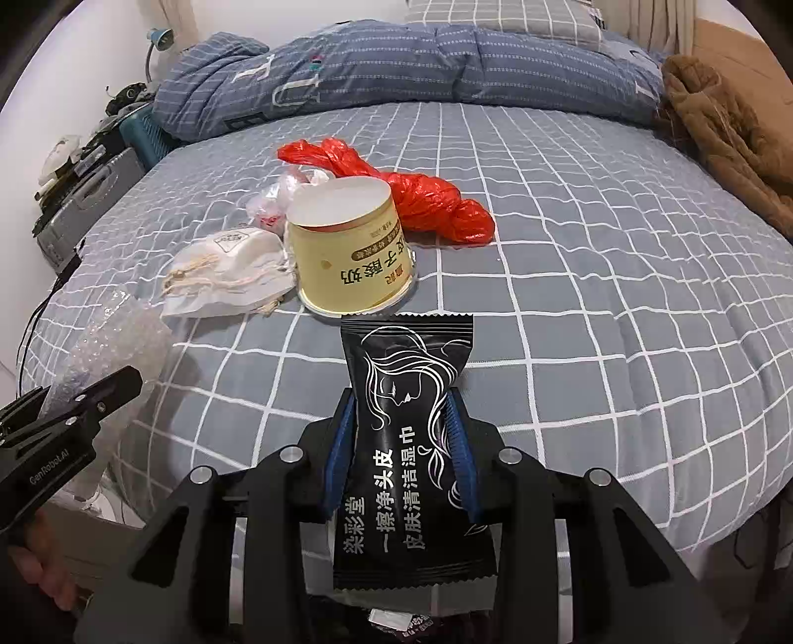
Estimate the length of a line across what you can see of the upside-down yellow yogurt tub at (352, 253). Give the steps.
Actual size ≈ 7.0 cm
Edges: (293, 260), (403, 232)
Apparent size = √((403 − 293)² + (260 − 232)²) = 114 px
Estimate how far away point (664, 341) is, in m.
0.16
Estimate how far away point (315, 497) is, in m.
0.06
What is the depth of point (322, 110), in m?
0.65
